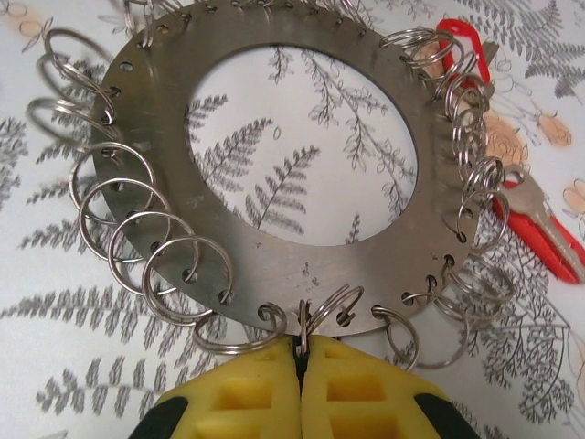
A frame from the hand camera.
The distance from the gripper fingertips to the red-tagged key at x=462, y=29 is what (mm)? Roughly is fine.
About 176 millimetres straight-line.
How do I get my jaws over to the perforated metal plate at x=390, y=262? Need all three directions. Answer in mm. Roughly is fine.
Estimate: 30 millimetres right, 9 millimetres up and 31 millimetres forward.
Determine the left-right offset of the bare metal key at x=525, y=197 from the fingertips. Answer in mm. Roughly is fine.
93 millimetres right, approximately.
How far above or below the gripper's pointing line does the bare metal key at x=525, y=197 sit in the in-hand camera (mm)? Roughly is fine.
Shift 19 millimetres up to line up.
